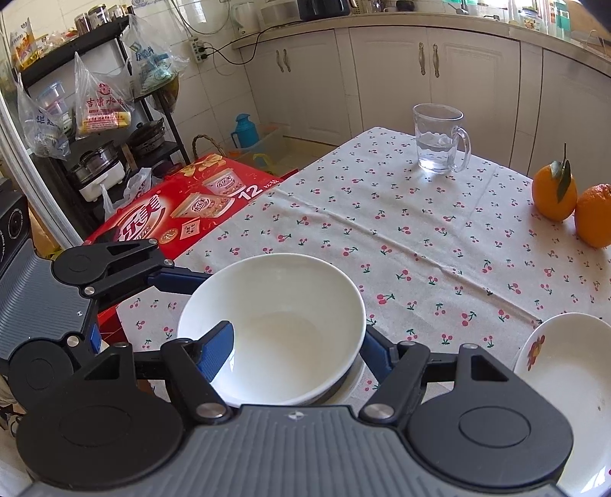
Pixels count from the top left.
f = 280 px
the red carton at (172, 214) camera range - 0.516 metres
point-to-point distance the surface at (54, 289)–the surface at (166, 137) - 1.536 metres
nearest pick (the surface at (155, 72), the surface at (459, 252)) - the surface at (459, 252)
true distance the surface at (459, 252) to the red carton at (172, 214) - 0.493 metres
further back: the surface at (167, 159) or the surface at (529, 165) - the surface at (167, 159)
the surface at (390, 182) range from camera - 0.401 metres
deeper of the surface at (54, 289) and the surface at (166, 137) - the surface at (166, 137)
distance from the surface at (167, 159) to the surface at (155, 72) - 0.605 metres
